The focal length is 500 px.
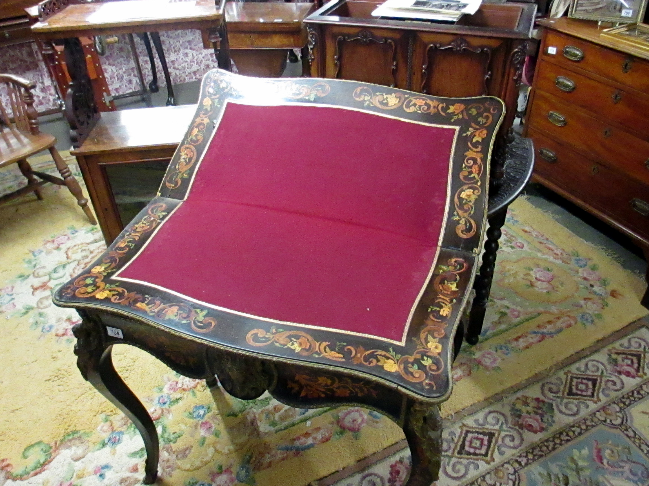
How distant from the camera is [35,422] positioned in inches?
67.4

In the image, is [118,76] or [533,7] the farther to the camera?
[118,76]

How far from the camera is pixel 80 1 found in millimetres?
2514

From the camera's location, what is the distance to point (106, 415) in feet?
5.66

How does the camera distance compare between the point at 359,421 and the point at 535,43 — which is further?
the point at 535,43

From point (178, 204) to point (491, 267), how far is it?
1015 millimetres

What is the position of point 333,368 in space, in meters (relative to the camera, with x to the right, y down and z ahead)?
(0.02, 0.24, 0.94)

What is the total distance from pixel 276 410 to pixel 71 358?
845 millimetres

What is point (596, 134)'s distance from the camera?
87.7 inches

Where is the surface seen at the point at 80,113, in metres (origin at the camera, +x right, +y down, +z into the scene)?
(-1.07, -0.57, 2.21)

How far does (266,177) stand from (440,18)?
81 cm

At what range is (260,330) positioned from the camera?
40.0 inches

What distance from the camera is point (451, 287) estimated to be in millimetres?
1111

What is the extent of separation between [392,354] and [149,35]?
379 centimetres

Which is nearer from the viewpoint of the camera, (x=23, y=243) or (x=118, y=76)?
(x=23, y=243)

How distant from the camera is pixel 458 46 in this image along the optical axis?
1.58m

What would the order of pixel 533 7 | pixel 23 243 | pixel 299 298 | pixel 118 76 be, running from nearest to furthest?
pixel 299 298 < pixel 533 7 < pixel 23 243 < pixel 118 76

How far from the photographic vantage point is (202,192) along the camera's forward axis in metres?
1.41

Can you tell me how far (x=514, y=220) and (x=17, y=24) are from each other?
3325 mm

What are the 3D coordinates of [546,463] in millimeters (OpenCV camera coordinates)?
(679, 675, 1539)

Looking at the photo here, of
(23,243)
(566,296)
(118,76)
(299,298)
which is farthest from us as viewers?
(118,76)

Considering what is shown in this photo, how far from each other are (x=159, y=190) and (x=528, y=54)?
7.20 feet

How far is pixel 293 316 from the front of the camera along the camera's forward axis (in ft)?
3.43
